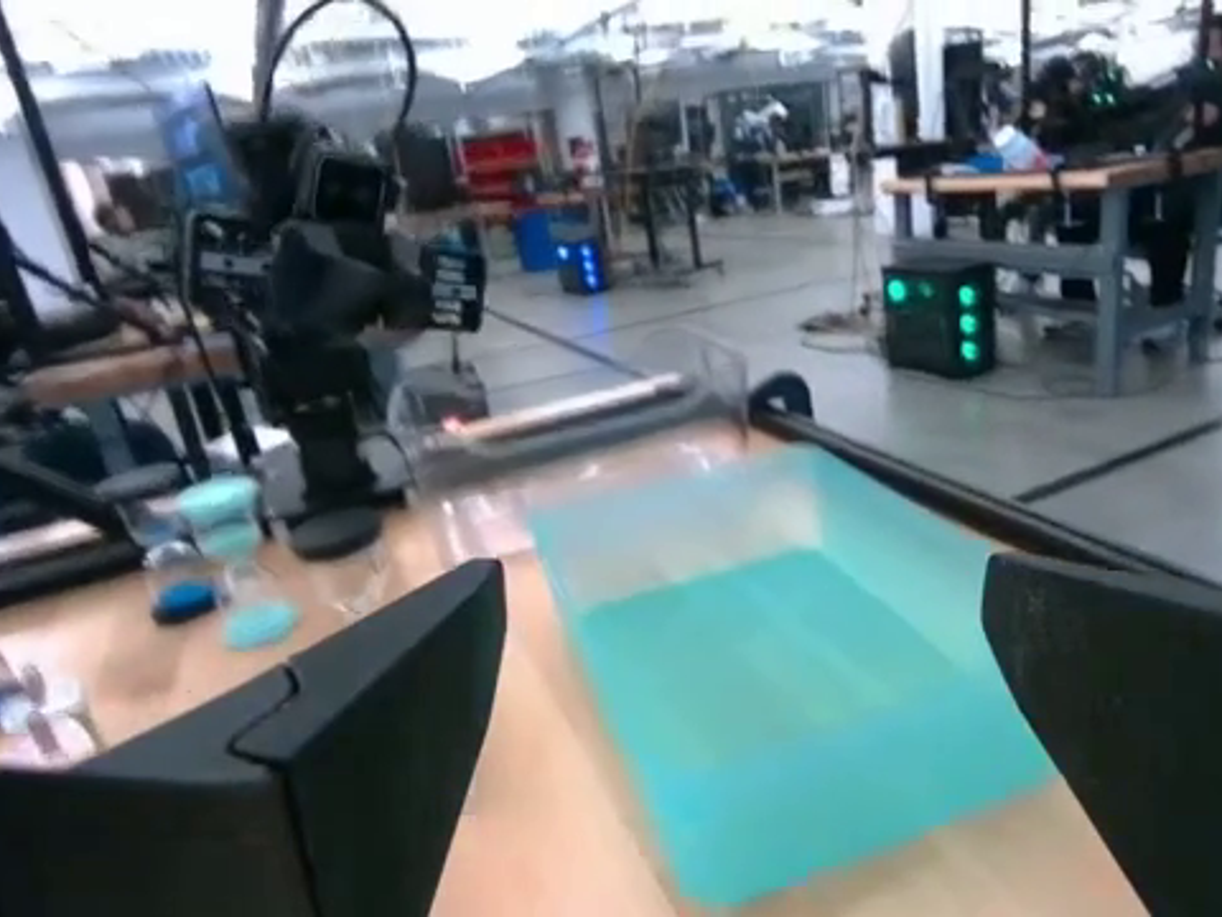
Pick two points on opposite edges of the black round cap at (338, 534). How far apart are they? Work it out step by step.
Real size ≈ 7.1 cm
Edges: (291, 534), (378, 534)
Apparent size = 378 - 291 = 87 px
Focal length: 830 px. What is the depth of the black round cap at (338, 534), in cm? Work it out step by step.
Depth = focal length * real size / apparent size = 830 * 7.1 / 87 = 67.7 cm
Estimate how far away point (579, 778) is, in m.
0.36
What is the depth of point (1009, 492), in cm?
254.7
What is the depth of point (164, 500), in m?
0.55
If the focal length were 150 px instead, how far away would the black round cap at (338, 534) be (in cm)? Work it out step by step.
Depth = focal length * real size / apparent size = 150 * 7.1 / 87 = 12.2 cm
